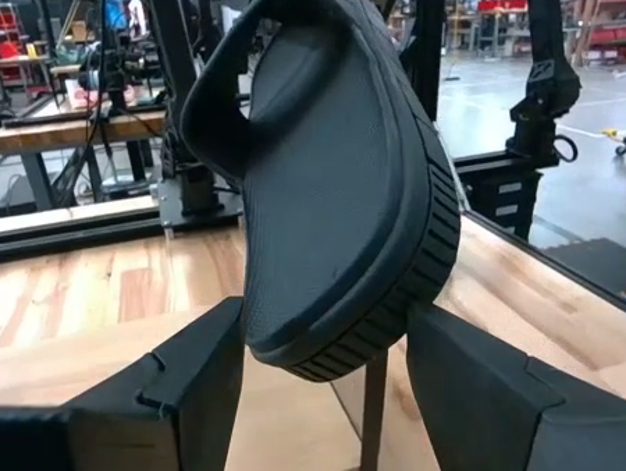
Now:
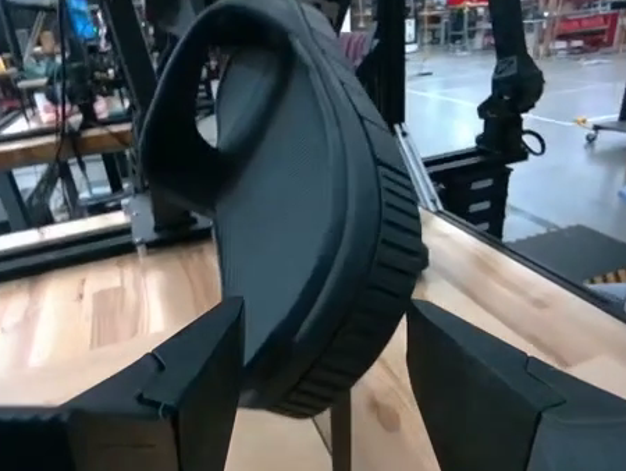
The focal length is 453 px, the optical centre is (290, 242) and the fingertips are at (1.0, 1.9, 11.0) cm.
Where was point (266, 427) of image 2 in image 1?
[290, 401]
